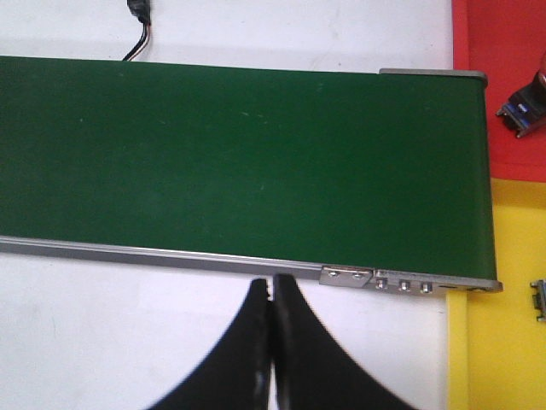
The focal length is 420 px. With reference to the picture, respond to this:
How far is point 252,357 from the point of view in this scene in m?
0.08

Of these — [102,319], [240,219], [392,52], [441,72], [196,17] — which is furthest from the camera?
[196,17]

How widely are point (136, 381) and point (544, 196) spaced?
0.35 meters

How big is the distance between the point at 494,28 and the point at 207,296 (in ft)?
1.22

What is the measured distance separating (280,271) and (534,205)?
0.718 ft

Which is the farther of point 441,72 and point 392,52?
point 392,52

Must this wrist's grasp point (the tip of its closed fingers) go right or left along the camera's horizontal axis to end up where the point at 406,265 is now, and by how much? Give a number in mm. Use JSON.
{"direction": "right", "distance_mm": 85}

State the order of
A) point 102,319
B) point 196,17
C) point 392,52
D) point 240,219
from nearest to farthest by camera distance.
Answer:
point 240,219, point 102,319, point 392,52, point 196,17

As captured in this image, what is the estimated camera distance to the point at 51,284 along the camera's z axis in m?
0.36

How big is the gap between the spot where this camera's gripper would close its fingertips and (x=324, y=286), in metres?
0.23

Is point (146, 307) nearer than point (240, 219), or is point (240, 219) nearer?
point (240, 219)

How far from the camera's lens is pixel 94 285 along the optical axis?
0.35m

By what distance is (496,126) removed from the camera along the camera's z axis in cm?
37.7

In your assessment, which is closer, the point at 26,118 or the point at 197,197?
the point at 197,197

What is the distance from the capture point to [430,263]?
0.894 ft

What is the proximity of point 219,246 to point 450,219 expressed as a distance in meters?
0.16

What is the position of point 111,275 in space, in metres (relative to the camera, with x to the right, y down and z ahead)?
(-0.133, 0.067, 0.355)

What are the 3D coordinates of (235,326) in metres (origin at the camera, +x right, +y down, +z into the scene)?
(-0.007, 0.027, 0.086)

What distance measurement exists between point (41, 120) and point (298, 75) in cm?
20.3

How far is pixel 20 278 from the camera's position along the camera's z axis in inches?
14.18

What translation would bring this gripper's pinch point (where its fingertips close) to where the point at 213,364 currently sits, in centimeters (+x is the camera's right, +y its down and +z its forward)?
(-1.3, -0.3, -4.3)

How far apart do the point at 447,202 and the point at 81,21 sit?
40.5 centimetres

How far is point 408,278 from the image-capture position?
0.27m

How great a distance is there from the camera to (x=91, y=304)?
34.8 centimetres

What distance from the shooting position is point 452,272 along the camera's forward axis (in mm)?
269

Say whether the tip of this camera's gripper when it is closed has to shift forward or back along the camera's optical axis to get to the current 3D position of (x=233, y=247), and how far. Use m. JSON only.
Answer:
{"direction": "forward", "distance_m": 0.169}

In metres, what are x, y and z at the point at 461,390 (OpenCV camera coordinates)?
(0.129, 0.131, 0.285)
